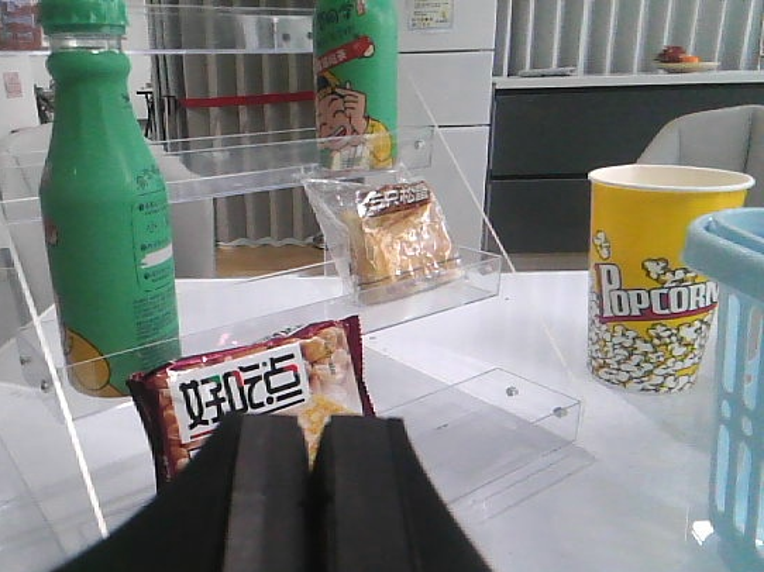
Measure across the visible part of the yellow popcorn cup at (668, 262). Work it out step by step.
Actual size ≈ 19.5 cm
Endpoints: (664, 392), (672, 166)
Size in the image = √((672 - 664)² + (392 - 166)²) = 226 px
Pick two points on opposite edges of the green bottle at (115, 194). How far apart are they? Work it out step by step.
Actual size ≈ 6.5 cm
Endpoints: (39, 202), (167, 189)
Size in the image = √((167 - 39)² + (202 - 189)²) = 129 px
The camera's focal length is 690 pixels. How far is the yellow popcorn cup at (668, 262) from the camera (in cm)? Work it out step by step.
Distance from the camera = focal length · actual size / size in the image = 690 · 19.5 / 226 = 59.5 cm
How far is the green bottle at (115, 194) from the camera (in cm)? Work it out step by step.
Distance from the camera = focal length · actual size / size in the image = 690 · 6.5 / 129 = 34.8 cm
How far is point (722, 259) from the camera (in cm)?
32.4
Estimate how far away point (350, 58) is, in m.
0.514
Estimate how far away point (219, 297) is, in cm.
87.4
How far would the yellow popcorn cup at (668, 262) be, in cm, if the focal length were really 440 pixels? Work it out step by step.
Distance from the camera = focal length · actual size / size in the image = 440 · 19.5 / 226 = 38.0 cm
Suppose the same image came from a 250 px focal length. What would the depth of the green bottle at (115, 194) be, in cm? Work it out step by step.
Distance from the camera = focal length · actual size / size in the image = 250 · 6.5 / 129 = 12.6 cm
